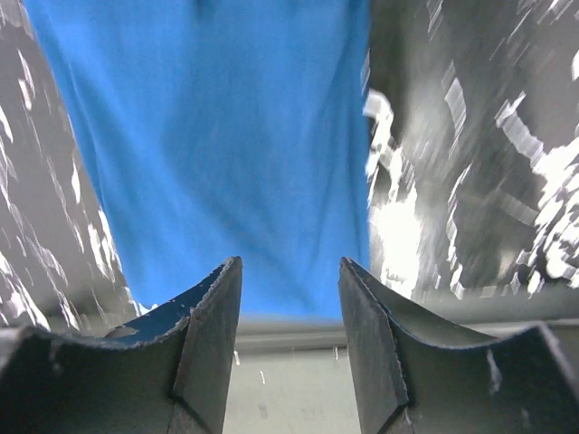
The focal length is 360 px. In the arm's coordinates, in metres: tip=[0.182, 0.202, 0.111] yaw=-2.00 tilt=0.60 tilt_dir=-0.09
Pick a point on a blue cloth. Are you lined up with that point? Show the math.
Blue cloth: at (220, 126)
Where the gripper would land, going straight down: (322, 206)
Gap right in the image: about -0.066 m
Gap up in the image: about 0.053 m
Image right, in the arm's axes = (cos(yaw), sin(yaw)) = (cos(-2.00), sin(-2.00)) = (-0.416, -0.909)
Image up, in the arm's axes = (-sin(yaw), cos(yaw)) = (0.909, -0.416)
Move = gap right * image right + gap up * image up = -0.066 * (-0.416, -0.909) + 0.053 * (0.909, -0.416) = (0.076, 0.038) m
New position = tip + move = (0.182, 0.202) + (0.076, 0.038) = (0.258, 0.240) m
Distance to move = sqrt(0.076^2 + 0.038^2) = 0.085 m
Lined up (within 0.02 m)? 0.085 >= 0.02, so no
